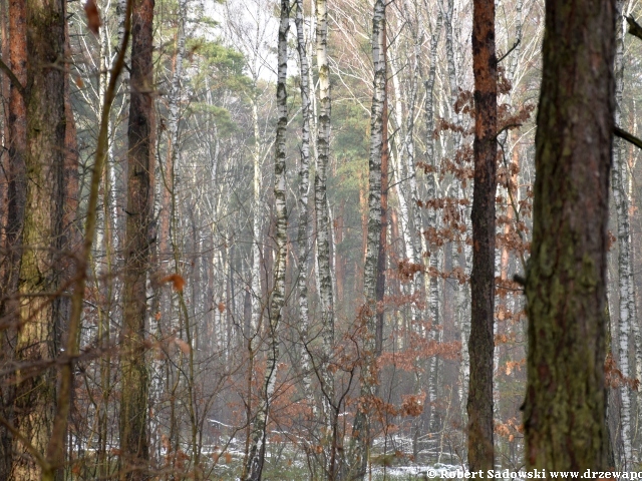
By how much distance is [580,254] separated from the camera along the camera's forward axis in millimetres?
5130

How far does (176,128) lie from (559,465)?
23277 mm

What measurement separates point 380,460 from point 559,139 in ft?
17.6

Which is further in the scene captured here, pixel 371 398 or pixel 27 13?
pixel 371 398

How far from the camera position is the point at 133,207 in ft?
53.8

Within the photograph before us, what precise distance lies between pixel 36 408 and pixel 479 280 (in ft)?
16.6

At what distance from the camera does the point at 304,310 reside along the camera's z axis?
2777 centimetres

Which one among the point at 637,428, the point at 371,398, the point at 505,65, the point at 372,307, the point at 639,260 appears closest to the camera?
the point at 371,398

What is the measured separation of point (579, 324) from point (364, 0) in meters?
41.9

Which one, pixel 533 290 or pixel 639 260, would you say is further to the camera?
pixel 639 260

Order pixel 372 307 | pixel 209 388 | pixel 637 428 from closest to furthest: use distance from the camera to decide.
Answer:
1. pixel 372 307
2. pixel 637 428
3. pixel 209 388

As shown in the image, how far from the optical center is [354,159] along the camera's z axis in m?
65.9

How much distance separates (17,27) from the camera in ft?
65.6

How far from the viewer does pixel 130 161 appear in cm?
1619

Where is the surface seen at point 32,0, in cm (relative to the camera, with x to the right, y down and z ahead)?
(-242, -202, 1116)

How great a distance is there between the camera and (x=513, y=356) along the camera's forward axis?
54.1 metres

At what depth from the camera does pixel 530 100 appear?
5560cm

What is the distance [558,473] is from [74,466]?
430 cm

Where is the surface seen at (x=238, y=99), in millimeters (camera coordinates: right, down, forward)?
(-4422, -7531, 70951)

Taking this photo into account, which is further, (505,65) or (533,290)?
(505,65)

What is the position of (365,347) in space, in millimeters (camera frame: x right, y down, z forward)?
(818, 1956, 24310)

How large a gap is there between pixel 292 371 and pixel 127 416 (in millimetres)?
30322

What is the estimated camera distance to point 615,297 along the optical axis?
65.6m
